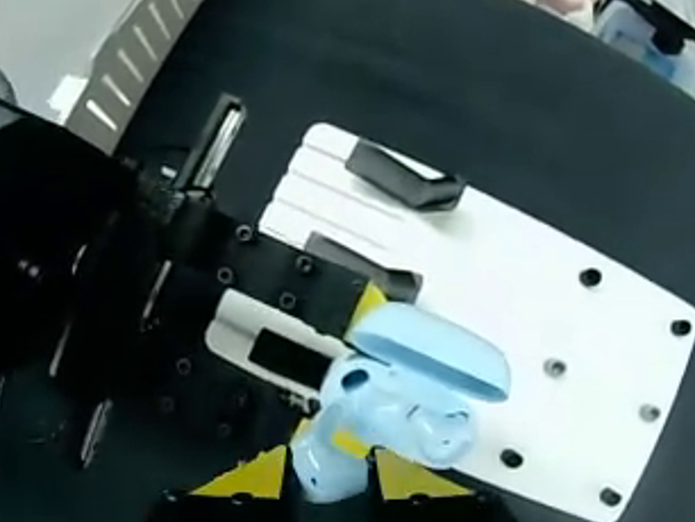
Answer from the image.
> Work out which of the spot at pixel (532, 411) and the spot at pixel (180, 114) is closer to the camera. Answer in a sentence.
I'd say the spot at pixel (532, 411).
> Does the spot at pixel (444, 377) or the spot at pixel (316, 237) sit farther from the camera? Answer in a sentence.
The spot at pixel (316, 237) is the farther one.
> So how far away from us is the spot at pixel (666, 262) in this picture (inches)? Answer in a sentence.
That's 11.1 inches.
